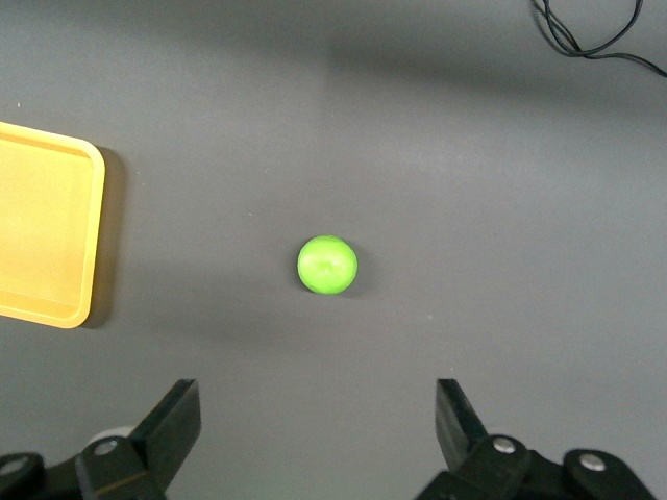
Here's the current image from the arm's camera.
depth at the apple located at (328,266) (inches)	19.4
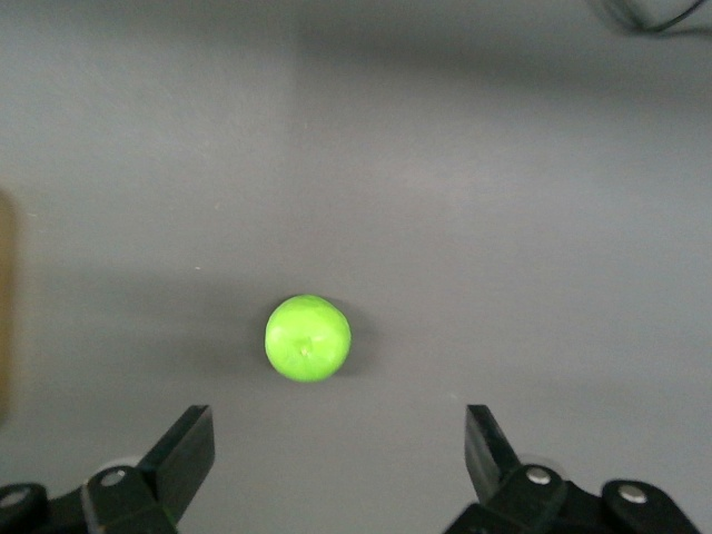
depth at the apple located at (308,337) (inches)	14.3
